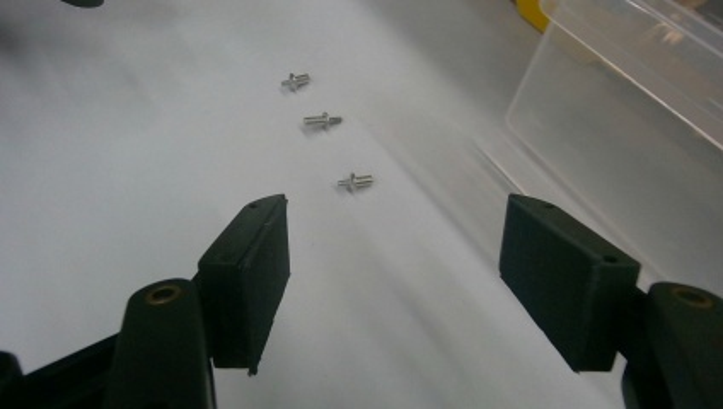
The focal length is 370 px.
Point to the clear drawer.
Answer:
(630, 109)

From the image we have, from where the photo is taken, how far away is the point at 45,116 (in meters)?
0.21

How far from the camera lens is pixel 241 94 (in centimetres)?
21.1

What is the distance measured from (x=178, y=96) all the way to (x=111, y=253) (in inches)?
3.71

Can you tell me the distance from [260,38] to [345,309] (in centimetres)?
17.3

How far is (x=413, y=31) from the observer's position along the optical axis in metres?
0.23

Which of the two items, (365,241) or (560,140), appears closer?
(365,241)

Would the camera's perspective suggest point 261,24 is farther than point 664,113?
Yes

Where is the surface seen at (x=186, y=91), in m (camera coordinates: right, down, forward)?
(-0.100, -0.066, 0.213)

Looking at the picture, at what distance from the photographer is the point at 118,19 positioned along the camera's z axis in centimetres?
23.8

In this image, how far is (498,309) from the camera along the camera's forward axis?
16.0 cm

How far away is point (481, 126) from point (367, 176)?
0.228ft

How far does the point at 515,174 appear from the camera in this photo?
18.7 cm

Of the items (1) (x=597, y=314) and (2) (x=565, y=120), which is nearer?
(1) (x=597, y=314)

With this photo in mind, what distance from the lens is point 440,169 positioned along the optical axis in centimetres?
18.9

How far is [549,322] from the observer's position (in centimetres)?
8.2

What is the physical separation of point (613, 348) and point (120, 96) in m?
0.25

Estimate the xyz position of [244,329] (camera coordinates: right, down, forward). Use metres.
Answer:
(-0.022, 0.024, 0.070)
